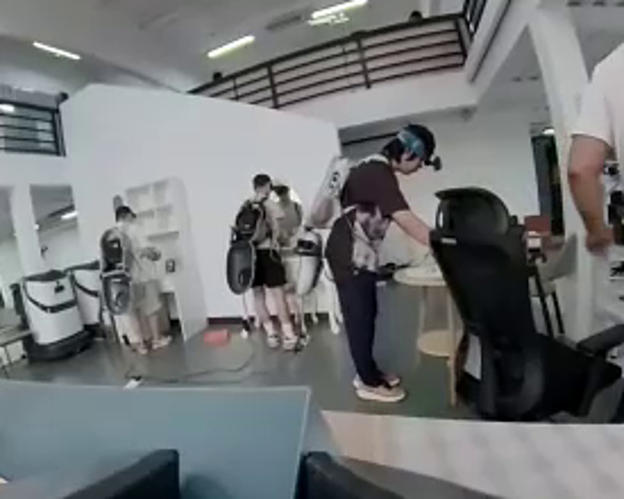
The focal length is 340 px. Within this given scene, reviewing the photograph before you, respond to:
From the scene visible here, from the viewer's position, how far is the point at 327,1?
22.096 ft

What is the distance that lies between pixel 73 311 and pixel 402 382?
375.8cm

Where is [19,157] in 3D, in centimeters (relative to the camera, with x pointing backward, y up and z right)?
(-360.8, 138.5, -390.1)

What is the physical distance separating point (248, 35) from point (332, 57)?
375.9cm

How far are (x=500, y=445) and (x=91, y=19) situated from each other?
25.252 ft

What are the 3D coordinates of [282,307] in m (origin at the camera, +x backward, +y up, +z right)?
(-3.021, -0.515, -0.256)

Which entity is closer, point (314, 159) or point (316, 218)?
point (316, 218)

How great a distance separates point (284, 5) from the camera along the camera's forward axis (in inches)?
261.92

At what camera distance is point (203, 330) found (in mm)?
3857

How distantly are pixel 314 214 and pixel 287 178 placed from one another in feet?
6.06

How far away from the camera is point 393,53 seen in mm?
4570

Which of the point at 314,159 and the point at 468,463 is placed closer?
the point at 468,463

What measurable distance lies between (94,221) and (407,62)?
192.11 inches

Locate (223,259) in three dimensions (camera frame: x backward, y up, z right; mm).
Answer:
(-3914, -113, -1027)

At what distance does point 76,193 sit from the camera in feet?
13.90

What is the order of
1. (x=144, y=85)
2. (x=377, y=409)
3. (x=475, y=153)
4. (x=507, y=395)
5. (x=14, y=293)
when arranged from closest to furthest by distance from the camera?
(x=507, y=395)
(x=377, y=409)
(x=14, y=293)
(x=475, y=153)
(x=144, y=85)

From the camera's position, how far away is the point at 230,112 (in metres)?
3.62

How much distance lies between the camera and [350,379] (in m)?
2.27

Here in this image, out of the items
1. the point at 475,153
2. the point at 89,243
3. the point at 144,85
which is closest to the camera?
the point at 89,243

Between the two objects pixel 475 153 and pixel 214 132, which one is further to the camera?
pixel 475 153

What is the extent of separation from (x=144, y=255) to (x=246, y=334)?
142.4 cm

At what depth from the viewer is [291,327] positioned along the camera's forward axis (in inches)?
119.99

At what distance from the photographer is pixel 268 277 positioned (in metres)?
2.96
